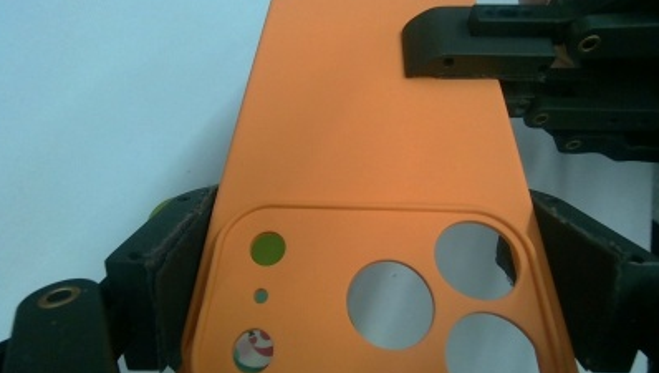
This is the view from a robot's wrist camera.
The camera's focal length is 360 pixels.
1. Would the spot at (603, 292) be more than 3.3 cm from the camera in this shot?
yes
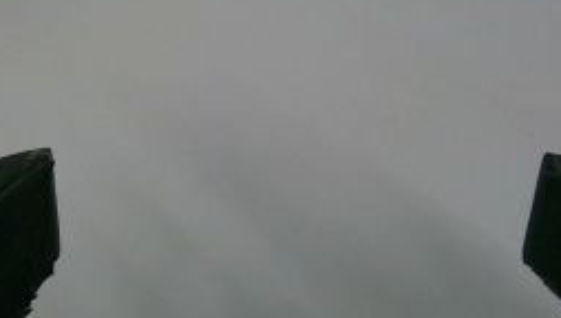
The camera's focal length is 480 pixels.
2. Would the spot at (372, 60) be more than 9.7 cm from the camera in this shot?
yes
